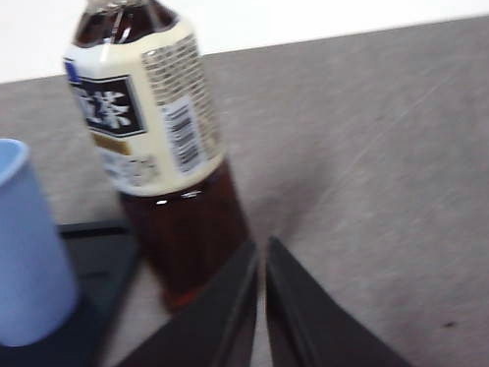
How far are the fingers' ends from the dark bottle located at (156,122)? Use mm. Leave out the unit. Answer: 85
